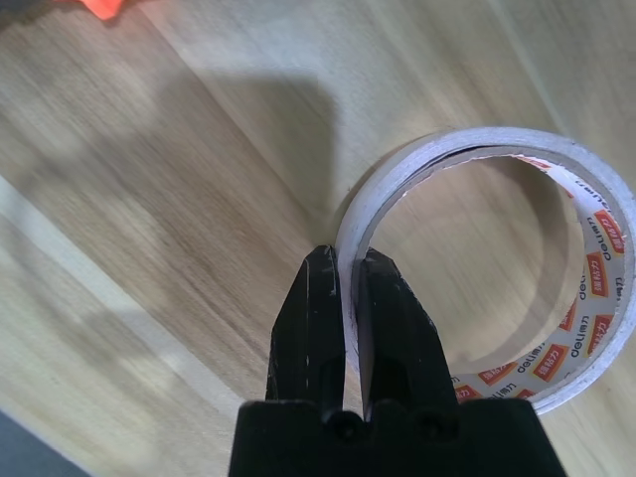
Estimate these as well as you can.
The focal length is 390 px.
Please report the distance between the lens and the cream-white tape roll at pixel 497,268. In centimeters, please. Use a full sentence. The cream-white tape roll at pixel 497,268 lies at roughly 13.1 centimeters from the camera.
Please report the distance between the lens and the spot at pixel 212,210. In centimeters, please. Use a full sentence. The spot at pixel 212,210 lies at roughly 11.2 centimeters from the camera.
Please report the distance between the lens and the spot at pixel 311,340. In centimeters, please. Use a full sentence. The spot at pixel 311,340 lies at roughly 8.1 centimeters from the camera.
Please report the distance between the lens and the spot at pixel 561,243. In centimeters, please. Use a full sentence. The spot at pixel 561,243 lies at roughly 13.3 centimeters from the camera.
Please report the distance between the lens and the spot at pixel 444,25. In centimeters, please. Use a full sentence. The spot at pixel 444,25 lies at roughly 11.1 centimeters from the camera.
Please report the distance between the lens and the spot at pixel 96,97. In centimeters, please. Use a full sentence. The spot at pixel 96,97 lies at roughly 10.2 centimeters from the camera.
